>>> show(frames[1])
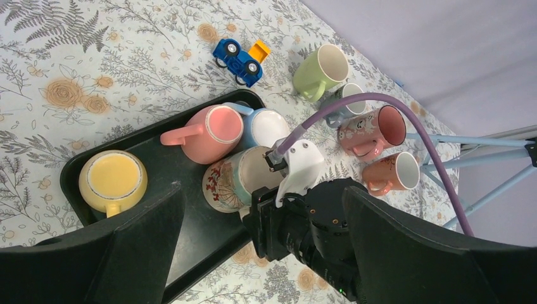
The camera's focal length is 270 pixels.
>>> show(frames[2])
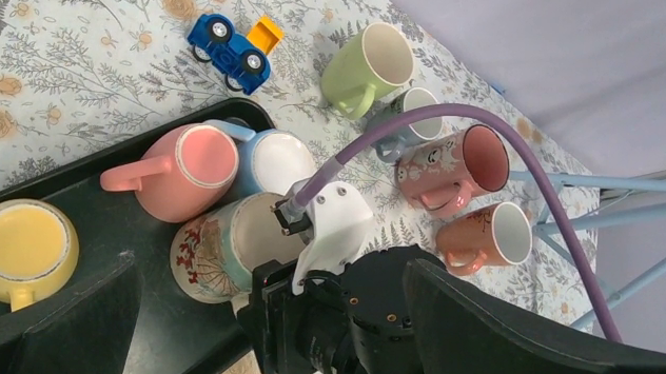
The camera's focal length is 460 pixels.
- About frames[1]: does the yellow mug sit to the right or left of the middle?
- Left
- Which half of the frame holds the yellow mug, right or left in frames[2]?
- Left
